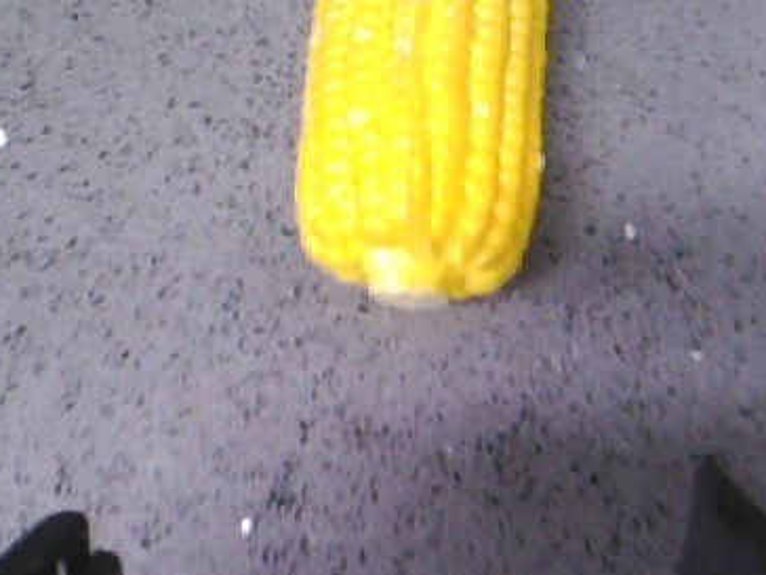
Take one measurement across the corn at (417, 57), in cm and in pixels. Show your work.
True span ~ 5.0 cm
Endpoints: (309, 52), (544, 63)
Span in pixels = sqrt((544 - 309)**2 + (63 - 52)**2) = 235 px
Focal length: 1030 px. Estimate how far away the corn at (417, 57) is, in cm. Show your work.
Depth = focal length * true span / span in pixels = 1030 * 5.0 / 235 = 21.9 cm
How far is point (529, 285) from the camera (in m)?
0.242
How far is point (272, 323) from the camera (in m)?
0.241
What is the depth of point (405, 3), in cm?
20.6
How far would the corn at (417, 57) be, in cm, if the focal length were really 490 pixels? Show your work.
Depth = focal length * true span / span in pixels = 490 * 5.0 / 235 = 10.4 cm
